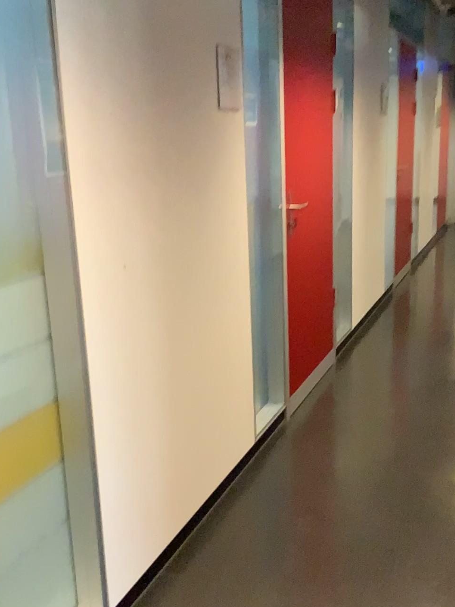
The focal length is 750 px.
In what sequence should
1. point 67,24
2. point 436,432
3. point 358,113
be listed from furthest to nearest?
point 358,113 → point 436,432 → point 67,24

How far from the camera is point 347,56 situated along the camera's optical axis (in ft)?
14.7

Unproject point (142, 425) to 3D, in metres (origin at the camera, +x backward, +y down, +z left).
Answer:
(-2.30, 0.37, 0.26)

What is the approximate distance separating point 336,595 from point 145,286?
3.73 feet

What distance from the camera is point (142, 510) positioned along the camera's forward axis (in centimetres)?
233

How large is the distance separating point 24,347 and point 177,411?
77cm

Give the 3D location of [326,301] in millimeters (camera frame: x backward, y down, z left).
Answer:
(-4439, -12, -584)

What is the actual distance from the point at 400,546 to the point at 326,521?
0.31m

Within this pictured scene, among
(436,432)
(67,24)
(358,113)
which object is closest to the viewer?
(67,24)

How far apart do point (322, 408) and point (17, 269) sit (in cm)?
241

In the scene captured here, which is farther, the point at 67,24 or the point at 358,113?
the point at 358,113

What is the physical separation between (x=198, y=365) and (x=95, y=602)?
0.91m

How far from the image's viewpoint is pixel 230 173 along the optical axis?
9.77 ft

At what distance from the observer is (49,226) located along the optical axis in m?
1.94

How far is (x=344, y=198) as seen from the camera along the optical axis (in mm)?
4624

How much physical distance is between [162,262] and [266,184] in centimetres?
124

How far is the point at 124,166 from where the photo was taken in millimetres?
2116

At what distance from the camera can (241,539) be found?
272 cm

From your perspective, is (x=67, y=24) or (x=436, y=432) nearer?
(x=67, y=24)

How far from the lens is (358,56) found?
4.66m

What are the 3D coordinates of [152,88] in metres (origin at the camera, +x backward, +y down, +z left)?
(-2.27, -0.64, 0.22)

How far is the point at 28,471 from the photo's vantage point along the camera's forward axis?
1.97 metres
